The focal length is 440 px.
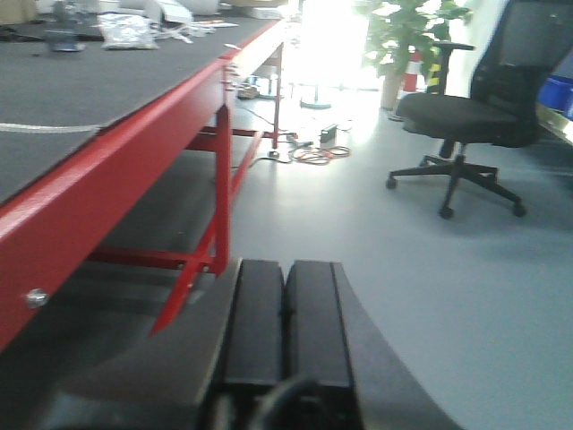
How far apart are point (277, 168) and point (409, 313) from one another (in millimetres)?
1186

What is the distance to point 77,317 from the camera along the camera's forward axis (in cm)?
133.1

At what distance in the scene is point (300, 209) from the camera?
79.42 inches

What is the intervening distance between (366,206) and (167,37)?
116.5cm

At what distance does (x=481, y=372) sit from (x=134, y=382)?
1.392m

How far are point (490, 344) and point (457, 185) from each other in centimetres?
114.6

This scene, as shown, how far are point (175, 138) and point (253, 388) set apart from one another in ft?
2.315

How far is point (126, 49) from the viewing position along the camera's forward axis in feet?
3.788

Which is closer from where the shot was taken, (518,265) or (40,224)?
(40,224)

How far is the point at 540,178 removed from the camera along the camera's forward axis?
2433 millimetres

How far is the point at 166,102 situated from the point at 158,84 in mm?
103

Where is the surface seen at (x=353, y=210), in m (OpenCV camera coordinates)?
(0.347, 0.073, 2.021)

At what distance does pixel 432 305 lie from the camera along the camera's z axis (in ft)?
4.841

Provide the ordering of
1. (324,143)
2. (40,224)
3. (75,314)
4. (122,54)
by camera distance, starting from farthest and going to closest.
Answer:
(324,143) → (75,314) → (122,54) → (40,224)

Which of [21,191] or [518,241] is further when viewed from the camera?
[518,241]

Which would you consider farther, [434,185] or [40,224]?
[434,185]

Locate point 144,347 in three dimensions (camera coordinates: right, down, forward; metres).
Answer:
(-0.024, 0.027, 0.080)

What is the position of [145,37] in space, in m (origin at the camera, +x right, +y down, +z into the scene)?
(-0.346, -0.415, 1.170)

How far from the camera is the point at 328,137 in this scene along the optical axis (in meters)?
2.866

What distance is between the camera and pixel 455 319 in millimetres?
1422

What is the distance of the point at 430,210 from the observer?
2.062 meters

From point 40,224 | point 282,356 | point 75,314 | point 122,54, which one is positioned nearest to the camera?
point 282,356

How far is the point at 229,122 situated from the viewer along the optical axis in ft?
3.849
